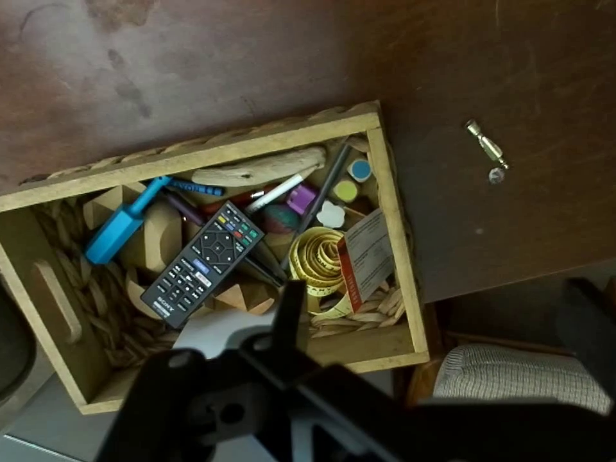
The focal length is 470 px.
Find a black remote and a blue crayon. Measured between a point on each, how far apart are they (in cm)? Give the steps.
Black remote: pixel (229, 236), depth ≈ 43.8 cm
Blue crayon: pixel (183, 185), depth ≈ 45.0 cm
Gap across the image ≈ 6.8 cm
Depth gap = 45.0 − 43.8 = 1.2 cm
Total distance = √(gap across the image² + depth gap²) = √(6.8² + 1.2²) = 6.9 cm
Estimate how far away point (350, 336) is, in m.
0.42
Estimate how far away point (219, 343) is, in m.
0.44
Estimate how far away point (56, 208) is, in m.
0.43
